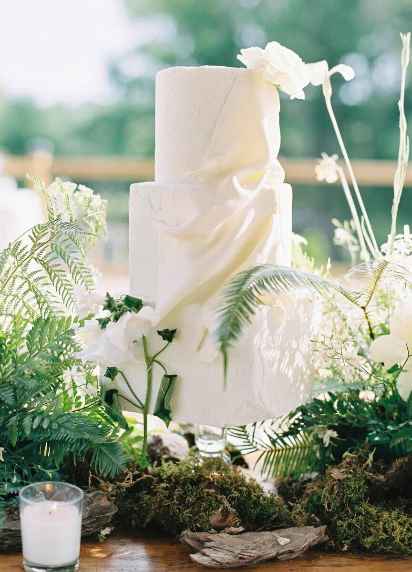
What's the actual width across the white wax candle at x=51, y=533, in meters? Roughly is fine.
0.06 metres
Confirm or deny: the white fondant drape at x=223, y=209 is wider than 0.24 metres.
no
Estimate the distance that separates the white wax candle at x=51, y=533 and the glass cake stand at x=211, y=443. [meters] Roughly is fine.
0.28 metres
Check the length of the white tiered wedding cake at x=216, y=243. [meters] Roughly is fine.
0.39 metres
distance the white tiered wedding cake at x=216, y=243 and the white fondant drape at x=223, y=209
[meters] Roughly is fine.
0.04 metres
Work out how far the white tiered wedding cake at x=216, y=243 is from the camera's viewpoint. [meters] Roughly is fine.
0.94 metres
